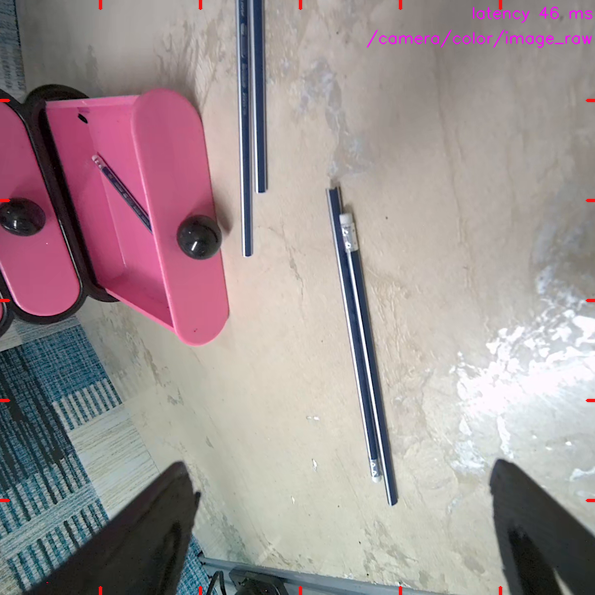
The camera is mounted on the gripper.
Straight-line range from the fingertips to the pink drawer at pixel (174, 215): 21.5 cm.
